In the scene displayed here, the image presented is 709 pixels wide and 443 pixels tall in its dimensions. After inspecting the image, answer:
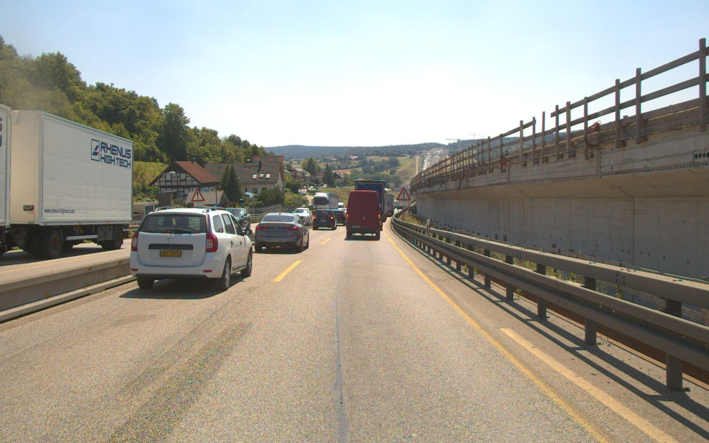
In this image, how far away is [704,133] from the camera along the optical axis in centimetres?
1266

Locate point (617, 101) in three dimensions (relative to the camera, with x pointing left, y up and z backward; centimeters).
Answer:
(-662, 287, -1598)

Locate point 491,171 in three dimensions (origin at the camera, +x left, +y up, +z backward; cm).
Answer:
(-664, 230, -3079)

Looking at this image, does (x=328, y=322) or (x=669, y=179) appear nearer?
(x=328, y=322)

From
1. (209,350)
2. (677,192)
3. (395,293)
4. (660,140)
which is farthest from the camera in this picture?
(677,192)

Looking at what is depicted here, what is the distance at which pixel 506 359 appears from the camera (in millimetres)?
6707

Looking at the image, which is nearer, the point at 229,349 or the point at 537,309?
the point at 229,349

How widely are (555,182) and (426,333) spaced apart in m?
15.2

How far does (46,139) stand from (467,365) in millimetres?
16233

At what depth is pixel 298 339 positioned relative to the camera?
7672 millimetres

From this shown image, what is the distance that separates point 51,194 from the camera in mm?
18608

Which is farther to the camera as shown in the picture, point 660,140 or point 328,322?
point 660,140

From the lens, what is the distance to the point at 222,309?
979 cm

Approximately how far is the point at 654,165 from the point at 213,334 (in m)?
11.4

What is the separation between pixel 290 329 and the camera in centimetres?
833

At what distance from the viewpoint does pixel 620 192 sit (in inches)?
717

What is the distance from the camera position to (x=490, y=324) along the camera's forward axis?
8.87 metres

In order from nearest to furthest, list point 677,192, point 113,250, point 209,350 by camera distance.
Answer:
point 209,350
point 677,192
point 113,250

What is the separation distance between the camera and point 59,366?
6.14 meters

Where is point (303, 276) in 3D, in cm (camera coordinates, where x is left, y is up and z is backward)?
(120, -124, -1496)

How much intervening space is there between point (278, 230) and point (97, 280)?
11272mm

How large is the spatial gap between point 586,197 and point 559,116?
2869mm

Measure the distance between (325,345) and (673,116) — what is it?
1043 cm
